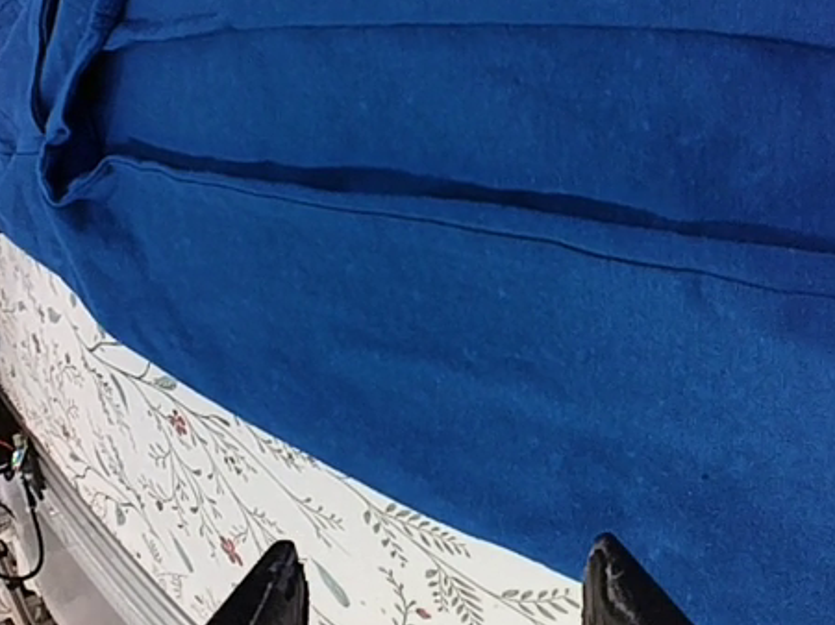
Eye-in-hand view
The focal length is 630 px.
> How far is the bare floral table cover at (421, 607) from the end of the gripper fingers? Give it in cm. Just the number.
14.3
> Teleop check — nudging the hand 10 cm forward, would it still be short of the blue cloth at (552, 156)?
No
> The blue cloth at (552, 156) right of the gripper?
Yes
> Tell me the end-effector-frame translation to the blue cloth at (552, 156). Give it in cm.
right: 2.6; up: 4.5; forward: 7.5
